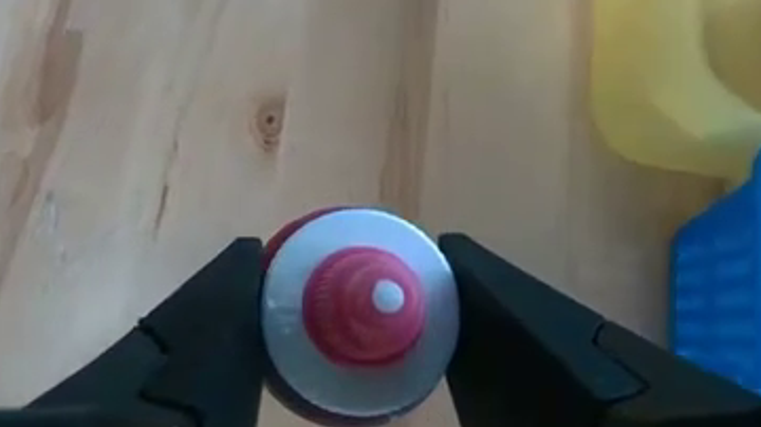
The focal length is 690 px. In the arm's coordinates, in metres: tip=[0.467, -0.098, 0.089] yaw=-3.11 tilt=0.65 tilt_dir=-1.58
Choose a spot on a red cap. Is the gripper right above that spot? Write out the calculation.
Red cap: at (366, 290)
Where the gripper would land: (367, 274)
Offset right in the picture ≈ -0.003 m
Offset up in the picture ≈ -0.005 m
Picture right, in the arm's axes = (cos(yaw), sin(yaw)) = (cos(-3.11), sin(-3.11)) = (-1.000, -0.032)
Picture up, in the arm's axes = (-sin(yaw), cos(yaw)) = (0.032, -1.000)
Move = offset right * picture right + offset up * picture up = -0.003 * (-1.000, -0.032) + (-0.005) * (0.032, -1.000) = (0.003, 0.005) m
Goal = tip + move = (0.467, -0.098) + (0.003, 0.005) = (0.470, -0.093) m
Distance to move = sqrt(0.003^2 + 0.005^2) = 0.006 m
Lined up (within 0.02 m)? 0.006 < 0.02, so yes
